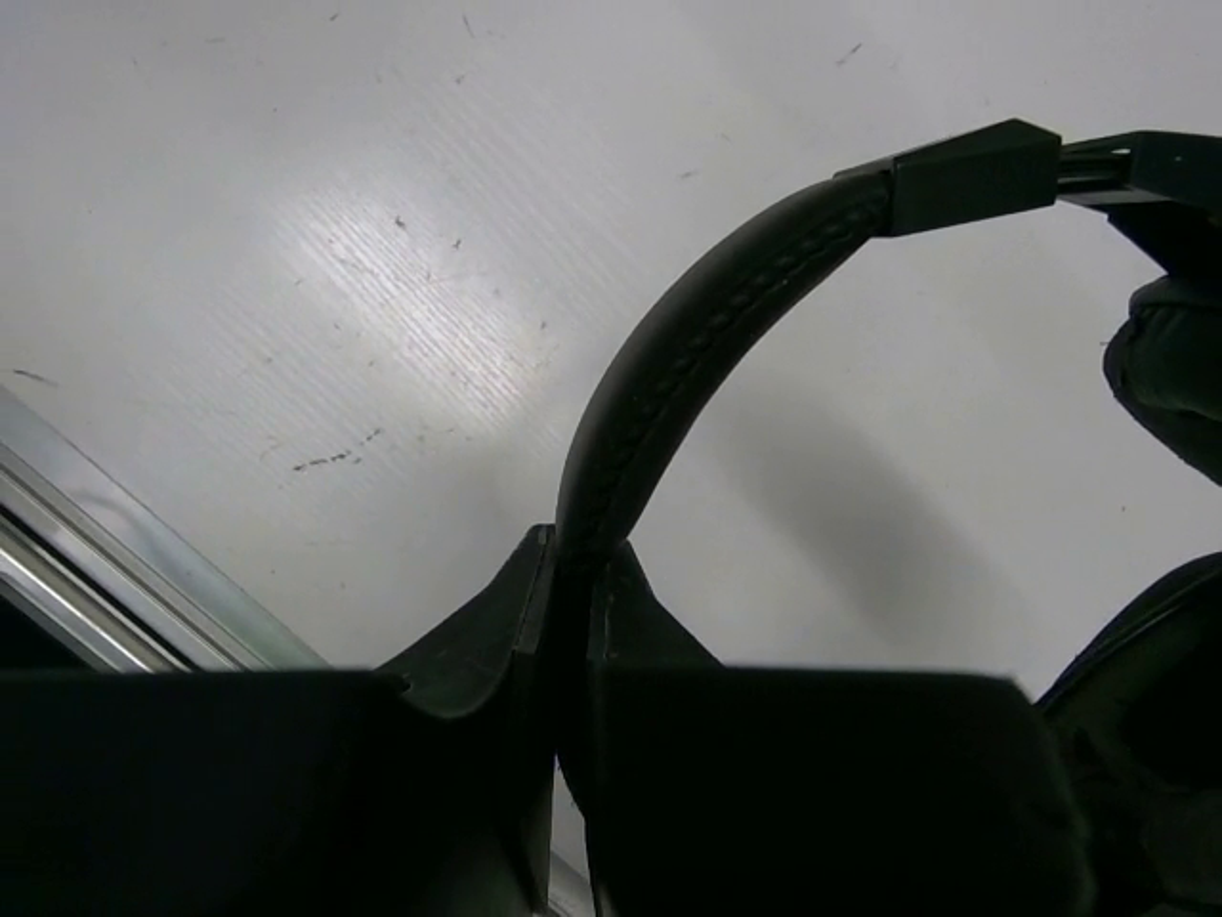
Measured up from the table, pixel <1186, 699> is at 8 inches.
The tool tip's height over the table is 7 inches.
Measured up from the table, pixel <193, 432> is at 0 inches.
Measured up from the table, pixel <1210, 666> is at 8 inches.
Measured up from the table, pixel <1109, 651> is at 8 inches.
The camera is 13 inches above the table.
